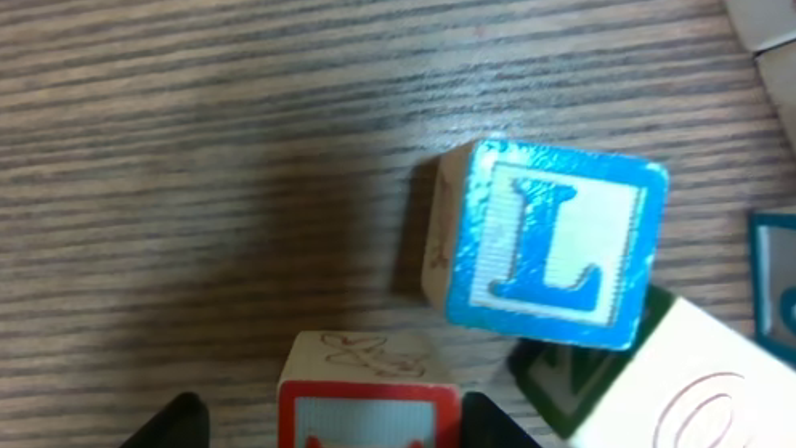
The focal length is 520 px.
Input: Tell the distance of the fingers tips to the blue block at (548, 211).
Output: Around 5 centimeters to the blue block at (548, 211).
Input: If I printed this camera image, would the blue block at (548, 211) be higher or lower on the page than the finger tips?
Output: The blue block at (548, 211) is higher in the camera image.
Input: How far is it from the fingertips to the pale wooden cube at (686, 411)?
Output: That's about 6 centimeters.
